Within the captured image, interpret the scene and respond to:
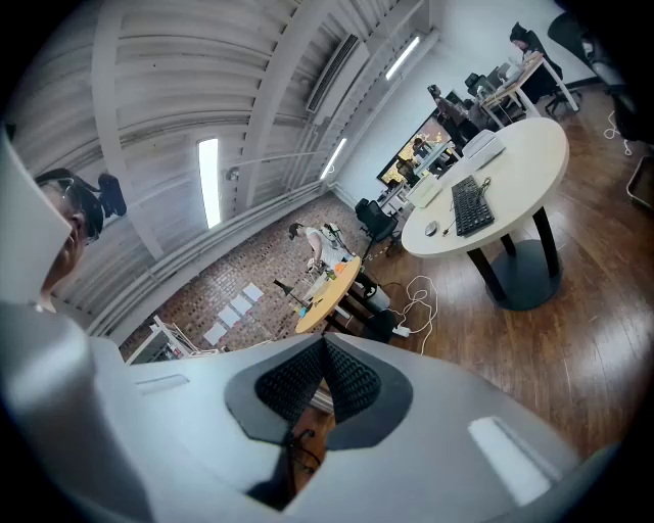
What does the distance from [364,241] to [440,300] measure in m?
3.619

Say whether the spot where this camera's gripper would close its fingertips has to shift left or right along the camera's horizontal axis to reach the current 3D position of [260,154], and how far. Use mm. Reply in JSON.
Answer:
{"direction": "left", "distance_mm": 933}

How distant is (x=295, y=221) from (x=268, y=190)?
0.985 meters

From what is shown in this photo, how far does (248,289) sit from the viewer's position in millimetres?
2418

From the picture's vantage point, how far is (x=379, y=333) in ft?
4.484

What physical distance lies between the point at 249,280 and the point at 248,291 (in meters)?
0.207

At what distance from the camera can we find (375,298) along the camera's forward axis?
1.767 metres

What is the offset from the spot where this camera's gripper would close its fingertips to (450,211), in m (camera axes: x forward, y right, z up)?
(0.445, 0.550, 0.252)

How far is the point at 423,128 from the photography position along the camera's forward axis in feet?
9.999

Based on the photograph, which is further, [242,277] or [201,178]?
[242,277]

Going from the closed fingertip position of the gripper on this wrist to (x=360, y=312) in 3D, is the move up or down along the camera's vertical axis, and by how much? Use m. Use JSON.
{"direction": "down", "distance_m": 0.453}

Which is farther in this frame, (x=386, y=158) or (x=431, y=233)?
(x=386, y=158)

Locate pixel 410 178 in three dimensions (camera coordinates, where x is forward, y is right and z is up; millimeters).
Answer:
(3798, 2410, 2265)

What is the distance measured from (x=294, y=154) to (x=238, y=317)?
287.7cm

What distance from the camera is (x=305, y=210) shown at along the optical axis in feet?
13.527

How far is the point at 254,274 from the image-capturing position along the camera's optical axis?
8.536 ft

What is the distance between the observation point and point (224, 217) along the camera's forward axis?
2.653m

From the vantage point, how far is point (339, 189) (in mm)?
4970

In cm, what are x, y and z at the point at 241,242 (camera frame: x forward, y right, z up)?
(277.6, -163.6, 29.0)

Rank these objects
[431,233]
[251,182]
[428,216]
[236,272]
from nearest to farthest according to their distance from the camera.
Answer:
1. [431,233]
2. [428,216]
3. [251,182]
4. [236,272]

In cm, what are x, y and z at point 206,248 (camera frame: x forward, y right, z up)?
(214.9, -193.6, 14.3)

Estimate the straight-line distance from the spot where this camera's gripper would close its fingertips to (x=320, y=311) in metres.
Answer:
1.203

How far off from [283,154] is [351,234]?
9.126 ft

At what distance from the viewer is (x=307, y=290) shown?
2.923 m

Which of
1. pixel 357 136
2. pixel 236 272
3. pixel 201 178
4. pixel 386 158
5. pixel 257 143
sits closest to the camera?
pixel 201 178

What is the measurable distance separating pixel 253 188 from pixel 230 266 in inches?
55.53
